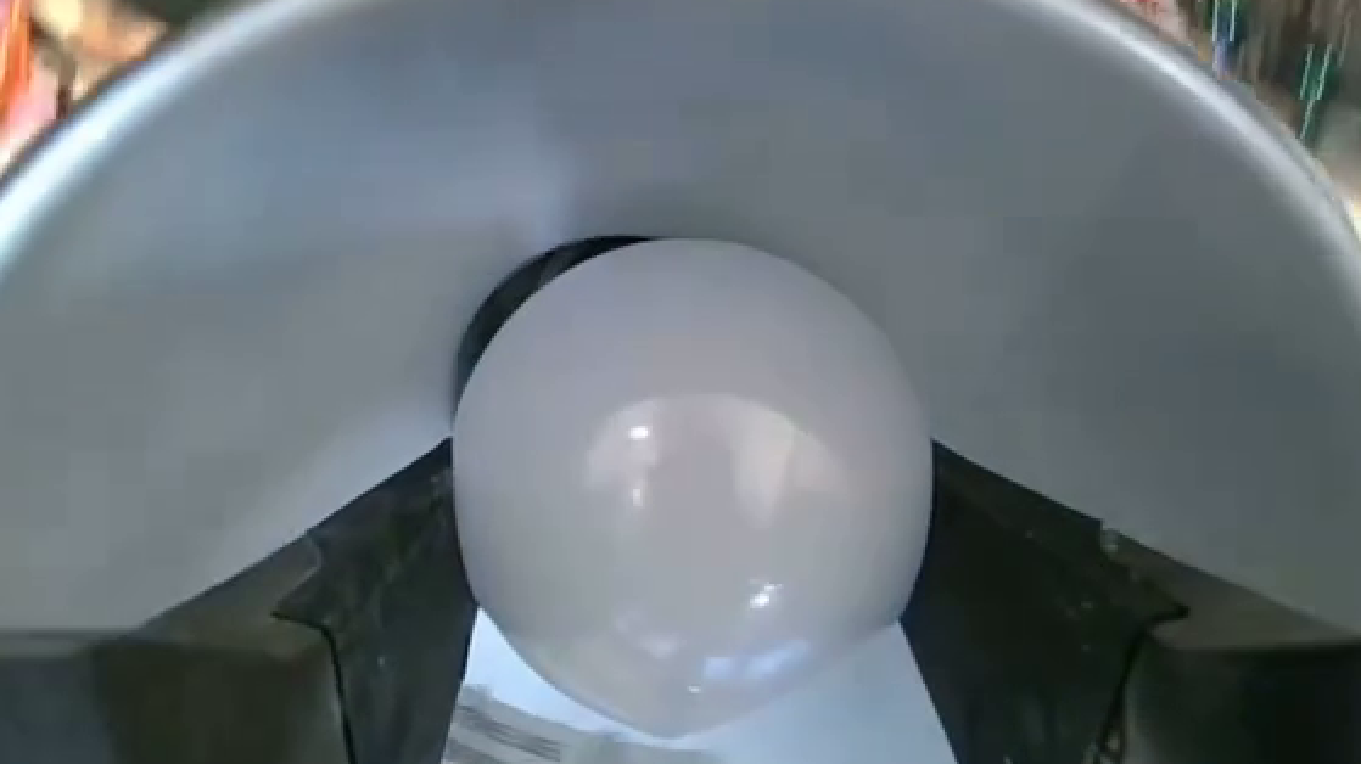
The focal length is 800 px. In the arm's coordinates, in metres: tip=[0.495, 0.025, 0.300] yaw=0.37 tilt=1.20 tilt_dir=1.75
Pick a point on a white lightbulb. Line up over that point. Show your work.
White lightbulb: pixel (685, 490)
Going straight down, the gripper lands at: (692, 480)
Error right in the image ≈ -0.016 m
Error up in the image ≈ -0.021 m
Image right, in the arm's axes = (cos(yaw), sin(yaw)) = (cos(0.37), sin(0.37)) = (0.932, 0.362)
Image up, in the arm's axes = (-sin(yaw), cos(yaw)) = (-0.362, 0.932)
Move = error right × image right + error up × image up = -0.016 × (0.932, 0.362) + (-0.021) × (-0.362, 0.932) = (-0.007, -0.025) m
New position = tip + move = (0.495, 0.025) + (-0.007, -0.025) = (0.488, 0.000) m
Length of the move = √((-0.007)² + (-0.025)²) = 0.026 m
Already lined up (within 0.02 m)? 0.026 ≥ 0.02, so no
